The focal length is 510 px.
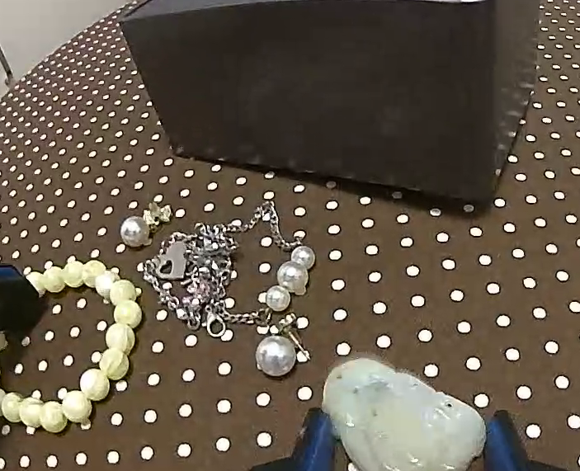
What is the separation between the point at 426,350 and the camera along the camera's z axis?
13.8 centimetres

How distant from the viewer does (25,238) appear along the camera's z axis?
0.216 meters

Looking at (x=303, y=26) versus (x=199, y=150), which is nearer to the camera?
(x=303, y=26)

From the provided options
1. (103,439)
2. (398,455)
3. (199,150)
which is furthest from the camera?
(199,150)

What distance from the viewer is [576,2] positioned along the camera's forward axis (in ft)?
0.951

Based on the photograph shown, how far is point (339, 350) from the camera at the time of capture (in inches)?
5.73

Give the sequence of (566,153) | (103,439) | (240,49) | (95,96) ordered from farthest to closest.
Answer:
(95,96) → (566,153) → (240,49) → (103,439)

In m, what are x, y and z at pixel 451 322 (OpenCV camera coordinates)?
(0.047, 0.025, 0.143)

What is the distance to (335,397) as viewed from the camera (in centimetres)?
12.4

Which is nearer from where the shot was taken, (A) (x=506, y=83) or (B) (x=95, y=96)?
(A) (x=506, y=83)

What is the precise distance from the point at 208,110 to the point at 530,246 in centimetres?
12.9

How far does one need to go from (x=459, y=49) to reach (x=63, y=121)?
0.805 ft

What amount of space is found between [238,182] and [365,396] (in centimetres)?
11.3

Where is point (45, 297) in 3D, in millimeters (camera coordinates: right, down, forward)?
(-99, 21, 187)

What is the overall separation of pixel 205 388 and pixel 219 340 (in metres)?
0.017

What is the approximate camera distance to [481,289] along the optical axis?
14.8cm

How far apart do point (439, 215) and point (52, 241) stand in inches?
6.40

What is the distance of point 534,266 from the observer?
0.492 feet

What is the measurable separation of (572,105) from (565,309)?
11.8 cm

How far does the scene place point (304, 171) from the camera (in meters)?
0.193

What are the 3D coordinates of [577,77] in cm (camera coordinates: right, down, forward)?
(14.1, -8.6, 22.2)

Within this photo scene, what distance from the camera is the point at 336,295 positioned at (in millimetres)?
158

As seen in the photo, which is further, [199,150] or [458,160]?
[199,150]
